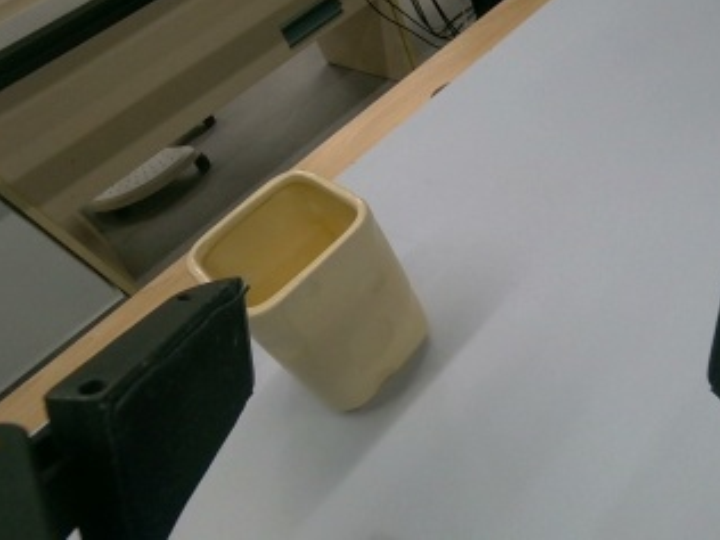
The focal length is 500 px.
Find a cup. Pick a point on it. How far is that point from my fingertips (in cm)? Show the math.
Where the fingertips would meet: at (469, 299), depth ≈ 11.4 cm
Cup: at (308, 290), depth ≈ 22.0 cm
Forward = object depth - fingertip depth = 22.0 - 11.4 = 10.6 cm
Right of the fingertips ≈ -6.2 cm
Down from the fingertips ≈ 0.3 cm
Straight-line distance = sqrt(forward^2 + right^2 + down^2) = sqrt(10.6^2 + (-6.2)^2 + 0.3^2) = 12.3 cm
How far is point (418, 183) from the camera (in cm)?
41.3
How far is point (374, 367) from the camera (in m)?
0.276
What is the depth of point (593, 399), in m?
0.255
